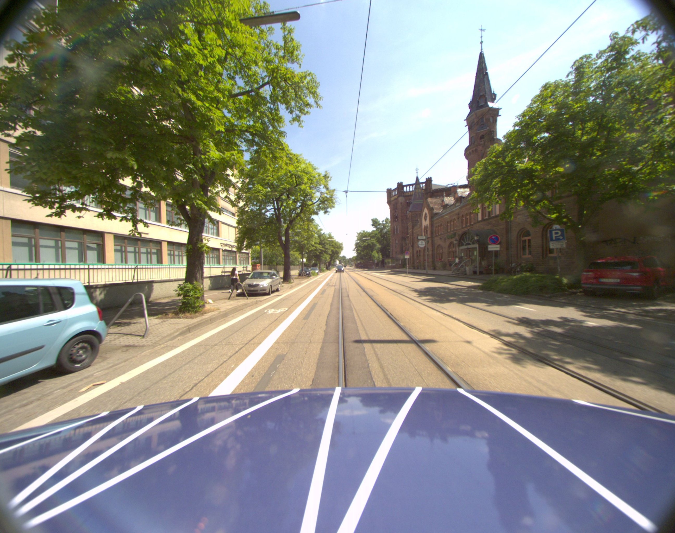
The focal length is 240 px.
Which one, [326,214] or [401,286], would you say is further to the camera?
[326,214]

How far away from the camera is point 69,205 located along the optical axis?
27.3 feet

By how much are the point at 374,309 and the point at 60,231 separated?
21.3m

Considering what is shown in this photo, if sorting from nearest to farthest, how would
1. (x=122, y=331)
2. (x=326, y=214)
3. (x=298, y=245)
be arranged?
1. (x=122, y=331)
2. (x=326, y=214)
3. (x=298, y=245)

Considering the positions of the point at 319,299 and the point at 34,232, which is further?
the point at 34,232

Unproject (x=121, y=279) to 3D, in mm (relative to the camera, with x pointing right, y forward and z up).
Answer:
(-17783, 19370, -826)

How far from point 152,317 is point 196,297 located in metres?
2.07

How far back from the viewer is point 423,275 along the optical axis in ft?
97.7

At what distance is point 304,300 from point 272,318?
13.4 feet

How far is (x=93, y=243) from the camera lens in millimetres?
17578

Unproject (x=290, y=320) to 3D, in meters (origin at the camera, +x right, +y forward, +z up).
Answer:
(-1.55, 7.54, -1.64)

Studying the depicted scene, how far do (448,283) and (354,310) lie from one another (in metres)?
13.3

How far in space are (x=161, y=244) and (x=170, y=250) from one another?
4.80 ft

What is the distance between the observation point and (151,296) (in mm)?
11162

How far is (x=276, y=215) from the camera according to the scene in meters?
22.2

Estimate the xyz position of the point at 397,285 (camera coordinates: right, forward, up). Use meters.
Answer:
(4.55, 18.39, -1.25)

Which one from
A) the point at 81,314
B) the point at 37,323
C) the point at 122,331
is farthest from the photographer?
the point at 122,331

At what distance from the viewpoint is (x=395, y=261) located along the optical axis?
213 ft

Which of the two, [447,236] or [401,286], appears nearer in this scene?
[401,286]

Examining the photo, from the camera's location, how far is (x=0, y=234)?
41.3 ft

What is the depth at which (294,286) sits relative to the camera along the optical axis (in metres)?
20.4

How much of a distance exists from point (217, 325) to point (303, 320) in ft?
8.82

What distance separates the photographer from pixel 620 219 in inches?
551
